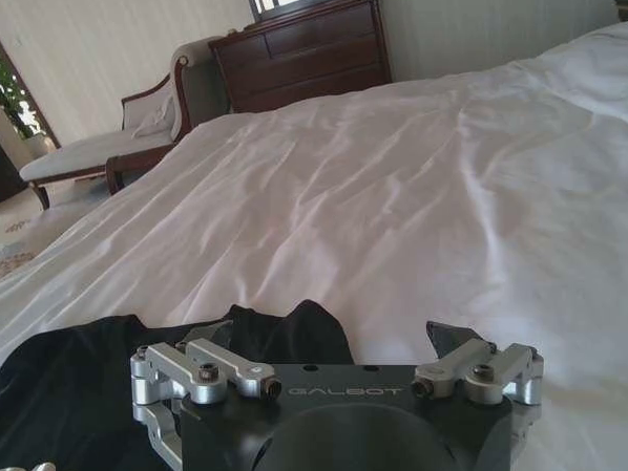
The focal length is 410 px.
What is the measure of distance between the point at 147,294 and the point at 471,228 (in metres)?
0.44

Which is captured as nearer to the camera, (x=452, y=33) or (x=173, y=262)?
(x=173, y=262)

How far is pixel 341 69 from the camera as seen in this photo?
8.842 feet

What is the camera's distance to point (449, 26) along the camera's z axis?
2871 millimetres

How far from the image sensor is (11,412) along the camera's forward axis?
0.43m

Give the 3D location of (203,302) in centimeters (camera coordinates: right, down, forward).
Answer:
(-14.1, 8.5, 52.0)

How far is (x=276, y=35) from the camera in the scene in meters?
2.66

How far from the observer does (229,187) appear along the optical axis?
2.680ft

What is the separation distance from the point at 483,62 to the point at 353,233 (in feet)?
9.62

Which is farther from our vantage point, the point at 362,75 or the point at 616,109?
the point at 362,75

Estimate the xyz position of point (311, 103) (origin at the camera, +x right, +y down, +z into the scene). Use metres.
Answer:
(-0.009, -0.428, 1.328)

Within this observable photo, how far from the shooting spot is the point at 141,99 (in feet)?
11.28

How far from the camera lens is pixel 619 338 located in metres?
0.32

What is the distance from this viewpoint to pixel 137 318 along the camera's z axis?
0.54 metres

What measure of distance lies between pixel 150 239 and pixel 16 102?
17.209 feet

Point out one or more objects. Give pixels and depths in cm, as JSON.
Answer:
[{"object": "shirt", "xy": [294, 321], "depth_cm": 38.4}]

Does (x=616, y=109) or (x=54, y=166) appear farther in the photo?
(x=54, y=166)

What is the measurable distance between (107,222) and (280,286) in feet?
1.72
